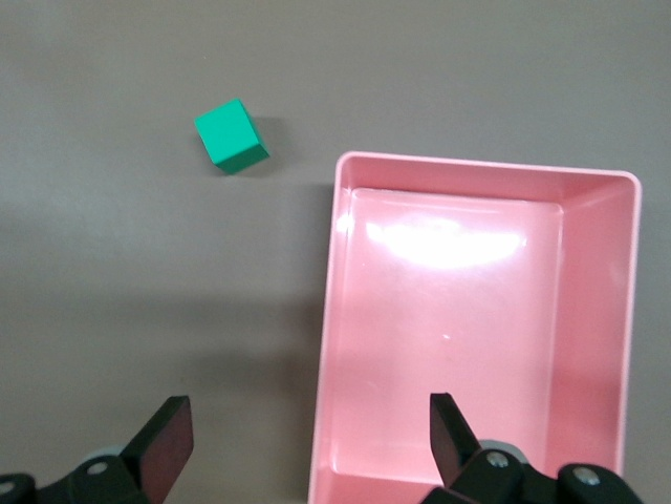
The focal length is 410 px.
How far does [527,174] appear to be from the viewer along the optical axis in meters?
0.340

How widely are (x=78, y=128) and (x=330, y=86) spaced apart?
11.02 inches

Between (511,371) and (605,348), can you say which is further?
(511,371)

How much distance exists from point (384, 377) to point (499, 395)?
0.119 m

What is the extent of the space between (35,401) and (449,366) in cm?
44.7

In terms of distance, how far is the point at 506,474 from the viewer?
9.8 centimetres

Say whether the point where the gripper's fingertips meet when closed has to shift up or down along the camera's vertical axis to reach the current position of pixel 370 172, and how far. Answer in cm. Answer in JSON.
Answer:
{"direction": "up", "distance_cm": 13.3}

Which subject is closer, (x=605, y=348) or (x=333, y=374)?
(x=605, y=348)

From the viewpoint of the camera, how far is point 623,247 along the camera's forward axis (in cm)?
32.8

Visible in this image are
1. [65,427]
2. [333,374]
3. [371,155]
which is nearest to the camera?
[371,155]

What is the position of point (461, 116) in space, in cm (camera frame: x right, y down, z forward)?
(12.9, -14.3, 42.0)

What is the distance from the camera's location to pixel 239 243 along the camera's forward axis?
42.9 cm

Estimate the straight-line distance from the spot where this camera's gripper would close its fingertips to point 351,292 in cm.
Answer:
26.2

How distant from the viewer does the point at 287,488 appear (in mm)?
422

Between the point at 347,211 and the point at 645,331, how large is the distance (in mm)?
326

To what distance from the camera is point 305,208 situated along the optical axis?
1.399 ft

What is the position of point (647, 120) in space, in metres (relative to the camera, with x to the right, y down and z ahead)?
(0.316, -0.136, 0.411)

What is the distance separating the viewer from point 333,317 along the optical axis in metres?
0.375

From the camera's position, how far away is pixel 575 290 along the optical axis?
1.262 feet

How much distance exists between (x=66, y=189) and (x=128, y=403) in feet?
0.794

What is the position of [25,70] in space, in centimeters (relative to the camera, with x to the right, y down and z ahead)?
(-34.4, -20.1, 44.3)

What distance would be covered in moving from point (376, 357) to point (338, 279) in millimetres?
96

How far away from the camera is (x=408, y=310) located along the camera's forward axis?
421 millimetres

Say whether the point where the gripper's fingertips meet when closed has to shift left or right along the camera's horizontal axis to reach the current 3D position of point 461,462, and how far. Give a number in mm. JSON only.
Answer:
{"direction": "right", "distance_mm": 45}

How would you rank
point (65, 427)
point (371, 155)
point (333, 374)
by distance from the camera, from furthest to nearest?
point (65, 427)
point (333, 374)
point (371, 155)

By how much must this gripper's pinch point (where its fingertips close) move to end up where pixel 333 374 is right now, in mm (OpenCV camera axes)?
(7, 61, 244)

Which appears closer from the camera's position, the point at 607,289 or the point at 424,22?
the point at 607,289
